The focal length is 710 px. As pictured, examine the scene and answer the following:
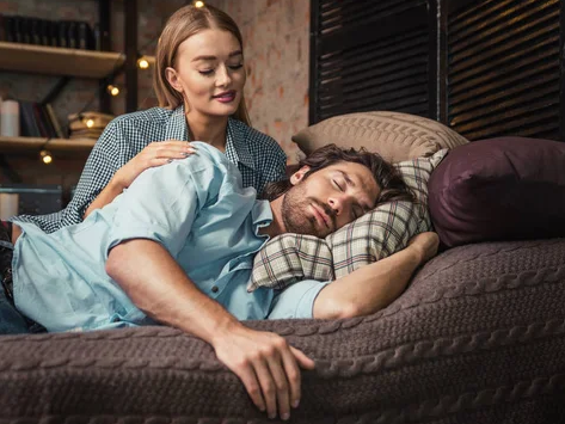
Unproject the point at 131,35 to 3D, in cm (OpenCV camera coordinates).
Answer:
(-87, -103, 413)

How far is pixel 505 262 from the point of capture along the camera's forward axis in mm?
1230

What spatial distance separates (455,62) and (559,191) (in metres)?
1.38

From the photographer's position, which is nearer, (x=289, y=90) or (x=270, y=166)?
(x=270, y=166)

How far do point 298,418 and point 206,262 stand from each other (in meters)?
0.48

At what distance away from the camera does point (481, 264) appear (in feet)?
4.03

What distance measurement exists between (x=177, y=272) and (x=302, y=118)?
263 cm

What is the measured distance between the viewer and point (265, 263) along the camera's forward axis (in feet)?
4.56

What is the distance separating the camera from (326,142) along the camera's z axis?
1.98 metres

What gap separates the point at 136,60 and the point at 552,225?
323 centimetres

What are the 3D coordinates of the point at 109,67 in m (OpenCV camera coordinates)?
(-1.02, -0.85, 4.20)

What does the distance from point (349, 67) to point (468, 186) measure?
193 cm

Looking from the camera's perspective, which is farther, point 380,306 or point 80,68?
point 80,68

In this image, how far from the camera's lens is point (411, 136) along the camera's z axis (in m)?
1.78

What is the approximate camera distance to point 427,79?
2.74 m

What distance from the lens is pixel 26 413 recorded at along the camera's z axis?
2.75 feet

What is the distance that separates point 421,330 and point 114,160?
1183mm

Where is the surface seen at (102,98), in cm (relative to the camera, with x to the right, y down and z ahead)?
(-113, -71, 444)

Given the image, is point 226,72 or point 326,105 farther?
point 326,105

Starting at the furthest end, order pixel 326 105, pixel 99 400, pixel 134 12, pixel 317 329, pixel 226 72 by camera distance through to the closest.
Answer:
pixel 134 12
pixel 326 105
pixel 226 72
pixel 317 329
pixel 99 400

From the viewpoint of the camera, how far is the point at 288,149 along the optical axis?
3.89 m

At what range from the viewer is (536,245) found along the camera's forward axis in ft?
4.23

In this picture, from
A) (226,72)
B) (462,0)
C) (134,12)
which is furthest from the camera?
(134,12)
